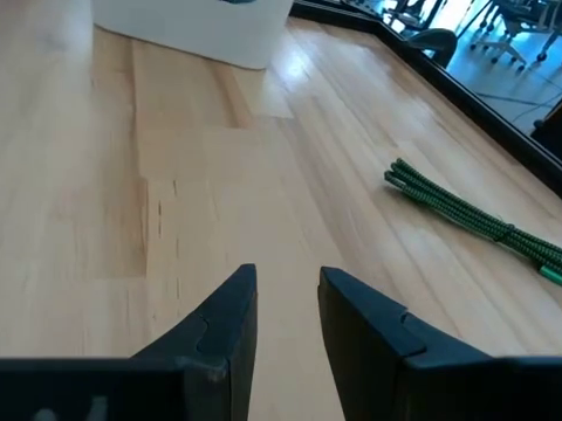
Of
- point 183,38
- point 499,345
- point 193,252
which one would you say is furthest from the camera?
point 183,38

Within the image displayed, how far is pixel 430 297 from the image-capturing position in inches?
8.86

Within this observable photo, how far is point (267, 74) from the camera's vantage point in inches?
15.38

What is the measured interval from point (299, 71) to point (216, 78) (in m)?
0.113

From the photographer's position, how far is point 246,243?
0.210 metres

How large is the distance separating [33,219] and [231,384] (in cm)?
16.5

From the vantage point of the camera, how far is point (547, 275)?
27.3cm

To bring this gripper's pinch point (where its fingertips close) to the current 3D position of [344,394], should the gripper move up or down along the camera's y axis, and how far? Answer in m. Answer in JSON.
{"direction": "down", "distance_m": 0.022}

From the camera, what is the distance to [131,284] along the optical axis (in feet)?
0.556

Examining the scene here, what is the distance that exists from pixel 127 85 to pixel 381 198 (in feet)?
0.705

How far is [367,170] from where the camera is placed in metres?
0.310

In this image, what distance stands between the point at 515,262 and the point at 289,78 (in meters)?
0.263

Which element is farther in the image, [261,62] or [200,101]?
[261,62]

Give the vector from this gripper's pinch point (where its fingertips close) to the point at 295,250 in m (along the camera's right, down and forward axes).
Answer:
(0.005, 0.004, 0.109)

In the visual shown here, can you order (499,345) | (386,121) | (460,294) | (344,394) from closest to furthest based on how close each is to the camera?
(344,394) < (499,345) < (460,294) < (386,121)

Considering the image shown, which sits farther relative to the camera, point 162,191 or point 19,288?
point 162,191

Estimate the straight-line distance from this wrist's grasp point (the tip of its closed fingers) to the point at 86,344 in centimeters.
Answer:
9.4

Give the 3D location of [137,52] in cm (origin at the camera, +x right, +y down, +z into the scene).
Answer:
(-13.2, -14.6, 34.0)

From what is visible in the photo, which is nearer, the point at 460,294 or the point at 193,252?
the point at 193,252

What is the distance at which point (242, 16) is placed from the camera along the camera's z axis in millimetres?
336

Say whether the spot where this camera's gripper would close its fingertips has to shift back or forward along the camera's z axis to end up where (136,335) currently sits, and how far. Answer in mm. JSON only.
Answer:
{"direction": "forward", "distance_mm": 44}

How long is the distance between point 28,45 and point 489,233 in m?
0.385

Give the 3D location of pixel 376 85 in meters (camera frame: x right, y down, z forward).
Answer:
(0.113, -0.149, 0.460)

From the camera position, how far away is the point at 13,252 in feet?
0.531

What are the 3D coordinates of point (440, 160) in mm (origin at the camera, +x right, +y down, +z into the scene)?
(149, -47, 364)

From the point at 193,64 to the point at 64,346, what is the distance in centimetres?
28.7

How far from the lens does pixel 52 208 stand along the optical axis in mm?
186
